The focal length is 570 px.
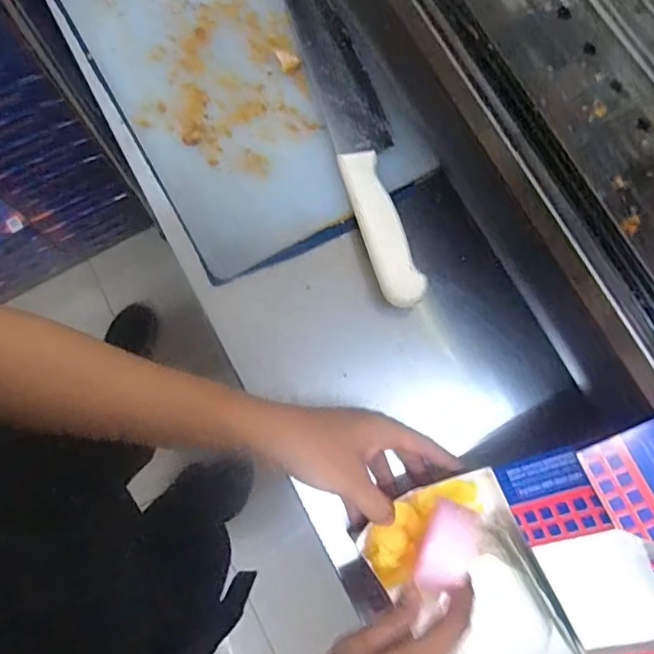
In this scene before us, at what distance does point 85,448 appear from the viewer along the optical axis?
1.889ft

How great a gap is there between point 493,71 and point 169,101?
10.20 inches

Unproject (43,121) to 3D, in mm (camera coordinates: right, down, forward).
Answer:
(-382, -277, 732)

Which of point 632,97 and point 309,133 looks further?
point 309,133

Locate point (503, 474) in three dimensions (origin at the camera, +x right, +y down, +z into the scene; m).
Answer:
(0.116, 0.097, 0.396)

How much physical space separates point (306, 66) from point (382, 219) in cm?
15.2

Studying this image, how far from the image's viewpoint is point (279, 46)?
47.7cm

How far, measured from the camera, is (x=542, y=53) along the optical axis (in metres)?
0.358

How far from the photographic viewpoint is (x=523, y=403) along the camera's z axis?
0.441 metres

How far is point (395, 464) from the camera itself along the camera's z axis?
0.443m

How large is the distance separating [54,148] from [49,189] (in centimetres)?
15.6

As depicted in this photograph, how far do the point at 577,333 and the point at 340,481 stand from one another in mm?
203

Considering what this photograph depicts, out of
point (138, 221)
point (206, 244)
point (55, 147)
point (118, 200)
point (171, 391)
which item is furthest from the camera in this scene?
point (138, 221)

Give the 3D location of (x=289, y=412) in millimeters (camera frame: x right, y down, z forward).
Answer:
(-26, 53, 365)

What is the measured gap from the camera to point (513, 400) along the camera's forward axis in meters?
0.444

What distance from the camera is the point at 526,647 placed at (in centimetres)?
41.2

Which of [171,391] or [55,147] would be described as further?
[55,147]

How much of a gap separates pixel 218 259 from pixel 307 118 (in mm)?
142

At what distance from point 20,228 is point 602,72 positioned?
931 mm

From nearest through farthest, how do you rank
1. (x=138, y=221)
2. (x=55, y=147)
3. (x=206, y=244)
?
1. (x=206, y=244)
2. (x=55, y=147)
3. (x=138, y=221)

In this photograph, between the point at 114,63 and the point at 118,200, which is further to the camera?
the point at 118,200

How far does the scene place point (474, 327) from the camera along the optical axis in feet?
1.523

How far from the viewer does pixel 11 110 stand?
68.9 centimetres
